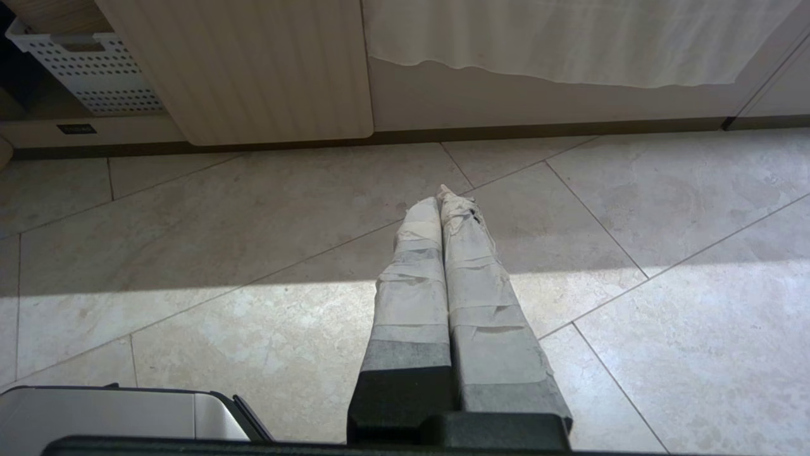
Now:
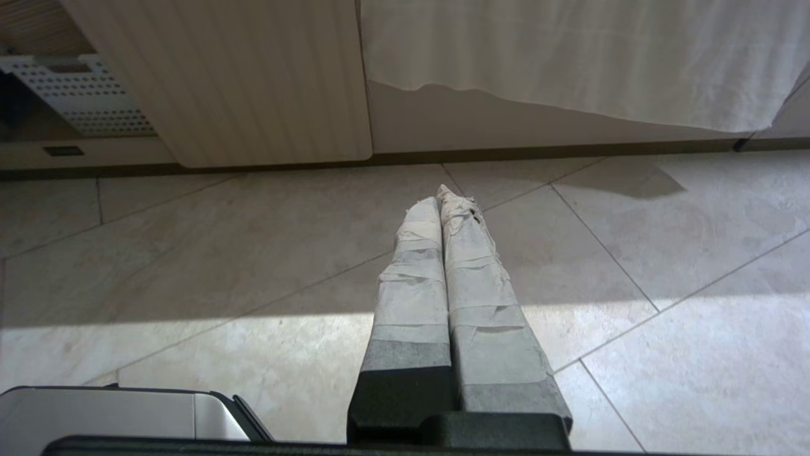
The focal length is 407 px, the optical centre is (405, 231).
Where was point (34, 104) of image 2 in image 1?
[47, 86]
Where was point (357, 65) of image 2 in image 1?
[359, 42]
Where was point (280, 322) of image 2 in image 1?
[285, 289]
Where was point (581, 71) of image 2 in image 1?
[573, 47]
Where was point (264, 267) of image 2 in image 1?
[270, 239]
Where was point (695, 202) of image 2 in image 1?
[684, 177]
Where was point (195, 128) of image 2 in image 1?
[203, 105]
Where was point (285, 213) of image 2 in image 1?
[289, 189]
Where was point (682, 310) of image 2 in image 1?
[670, 277]
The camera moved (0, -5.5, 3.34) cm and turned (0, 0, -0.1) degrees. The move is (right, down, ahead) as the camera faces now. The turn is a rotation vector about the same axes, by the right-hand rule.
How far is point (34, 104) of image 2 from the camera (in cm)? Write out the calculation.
In image 1: (47, 86)
Lens distortion: small
With the camera's turn undone = (47, 86) rotated by (0, 0, 0.1) degrees = (47, 85)
Disparity in y = 85 - 104 = -19 px
Pixels from centre = 85 - 231 = -146 px
Depth = (focal length * move down - pixels from centre * move ahead) / disparity = (407 * (-5.5) - (-146) * 3.34) / (-19) = (-2238.5 - (-487.64)) / (-19) = -1750.86 / (-19) = 92.2 cm
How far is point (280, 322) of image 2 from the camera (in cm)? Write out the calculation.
In image 1: (285, 289)
Lens distortion: small
With the camera's turn undone = (285, 289) rotated by (0, 0, 0.1) degrees = (285, 289)
Disparity in y = 289 - 322 = -33 px
Pixels from centre = 289 - 231 = 58 px
Depth = (focal length * move down - pixels from centre * move ahead) / disparity = (407 * (-5.5) - 58 * 3.34) / (-33) = (-2238.5 - 193.72) / (-33) = -2432.22 / (-33) = 73.7 cm
